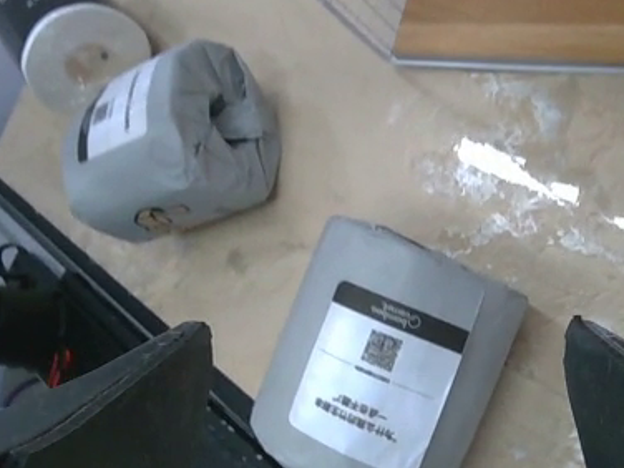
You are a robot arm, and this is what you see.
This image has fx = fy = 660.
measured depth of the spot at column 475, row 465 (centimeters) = 33.1
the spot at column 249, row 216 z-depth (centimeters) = 47.8
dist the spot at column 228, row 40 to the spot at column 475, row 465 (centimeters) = 37.7
